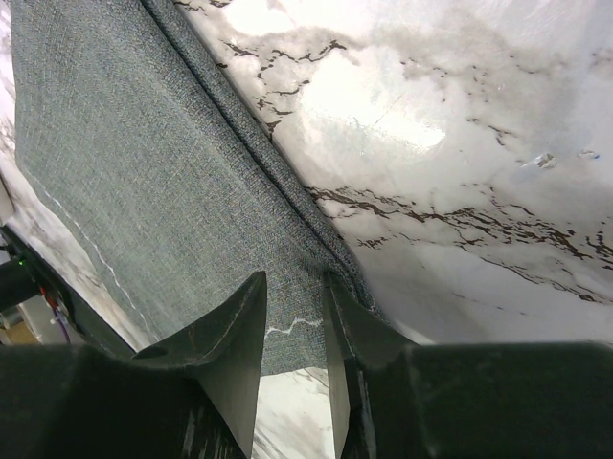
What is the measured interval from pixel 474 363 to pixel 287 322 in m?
0.161

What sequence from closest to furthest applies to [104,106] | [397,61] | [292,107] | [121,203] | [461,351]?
[461,351] < [397,61] < [292,107] < [104,106] < [121,203]

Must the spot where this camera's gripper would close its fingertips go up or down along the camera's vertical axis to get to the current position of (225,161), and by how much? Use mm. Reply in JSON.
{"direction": "up", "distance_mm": 49}

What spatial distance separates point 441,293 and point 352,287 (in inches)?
1.35

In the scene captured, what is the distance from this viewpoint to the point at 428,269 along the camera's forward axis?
0.402 feet

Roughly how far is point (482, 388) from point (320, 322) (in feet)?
0.474

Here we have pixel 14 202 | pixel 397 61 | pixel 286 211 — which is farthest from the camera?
pixel 14 202

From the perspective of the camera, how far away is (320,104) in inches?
4.76

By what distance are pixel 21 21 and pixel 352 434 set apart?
0.258 metres

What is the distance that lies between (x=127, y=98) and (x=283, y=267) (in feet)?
0.378

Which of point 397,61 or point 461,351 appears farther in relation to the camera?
point 397,61

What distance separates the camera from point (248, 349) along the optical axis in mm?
102

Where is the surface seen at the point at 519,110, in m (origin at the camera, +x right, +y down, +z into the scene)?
(0.049, -0.028, 0.087)

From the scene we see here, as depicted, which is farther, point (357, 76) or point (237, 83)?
point (237, 83)

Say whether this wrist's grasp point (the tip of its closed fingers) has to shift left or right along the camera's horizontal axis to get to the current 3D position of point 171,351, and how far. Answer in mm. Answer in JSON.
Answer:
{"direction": "left", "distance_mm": 21}

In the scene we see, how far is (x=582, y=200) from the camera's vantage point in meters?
0.087

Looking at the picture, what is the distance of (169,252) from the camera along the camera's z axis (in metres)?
0.232

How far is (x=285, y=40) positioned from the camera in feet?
0.388

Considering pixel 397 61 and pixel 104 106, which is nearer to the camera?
pixel 397 61

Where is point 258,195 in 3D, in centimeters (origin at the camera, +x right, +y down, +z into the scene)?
(-2.1, -1.5, 15.6)

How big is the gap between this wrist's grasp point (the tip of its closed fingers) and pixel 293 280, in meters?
0.021

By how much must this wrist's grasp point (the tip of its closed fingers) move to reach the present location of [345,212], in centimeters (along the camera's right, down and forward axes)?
(1.9, -2.6, -1.5)

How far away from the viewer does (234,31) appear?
12.9cm

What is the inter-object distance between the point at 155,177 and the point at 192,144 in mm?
48

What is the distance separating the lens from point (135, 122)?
0.630 ft

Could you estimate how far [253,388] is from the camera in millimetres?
111

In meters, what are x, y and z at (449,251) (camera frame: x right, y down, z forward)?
(0.043, 0.006, 0.115)
